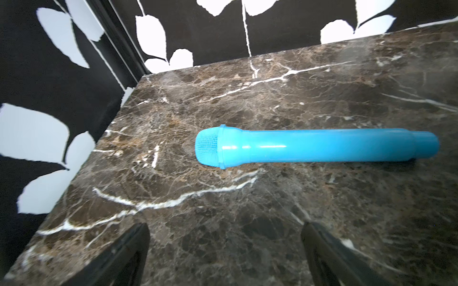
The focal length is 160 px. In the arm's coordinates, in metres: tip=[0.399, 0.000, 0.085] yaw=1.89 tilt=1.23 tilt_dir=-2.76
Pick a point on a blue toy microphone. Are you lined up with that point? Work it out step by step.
Blue toy microphone: pixel (315, 147)
Where the gripper would land if lowered straight down: (239, 253)
Gap right in the picture: about 0.087 m
Gap up in the picture: about 0.078 m
Picture right, in the arm's axes = (cos(yaw), sin(yaw)) = (cos(1.89), sin(1.89)) = (-0.314, 0.949)
Picture up, in the arm's axes = (-sin(yaw), cos(yaw)) = (-0.949, -0.314)
Move = gap right * picture right + gap up * picture up = 0.087 * (-0.314, 0.949) + 0.078 * (-0.949, -0.314) = (-0.101, 0.058) m
Target = tip + move = (0.399, 0.000) + (-0.101, 0.058) = (0.298, 0.058) m
Distance to move = sqrt((-0.101)^2 + 0.058^2) = 0.116 m
Lined up (within 0.02 m)? 0.116 >= 0.02, so no
